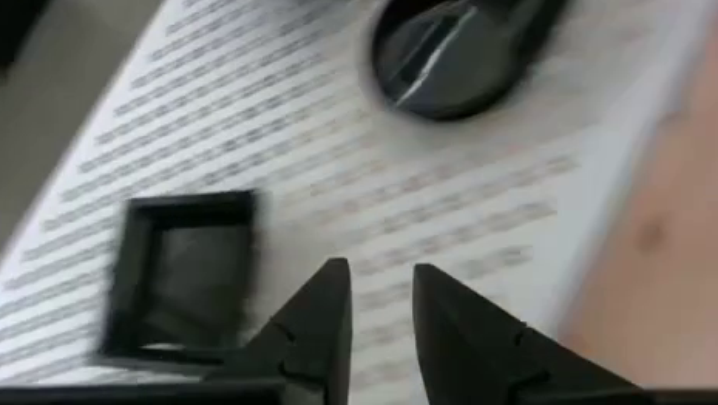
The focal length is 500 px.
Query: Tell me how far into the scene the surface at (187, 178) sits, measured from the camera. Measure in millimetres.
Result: Roughly 209 millimetres.
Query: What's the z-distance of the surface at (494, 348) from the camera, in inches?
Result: Roughly 2.7 inches.
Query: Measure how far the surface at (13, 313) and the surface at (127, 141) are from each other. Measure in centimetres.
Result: Roughly 9.3 centimetres.
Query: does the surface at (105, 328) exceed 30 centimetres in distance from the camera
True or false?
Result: False.
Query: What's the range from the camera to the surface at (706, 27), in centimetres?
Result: Roughly 15.3 centimetres.
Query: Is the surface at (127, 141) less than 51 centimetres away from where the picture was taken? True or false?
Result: True.
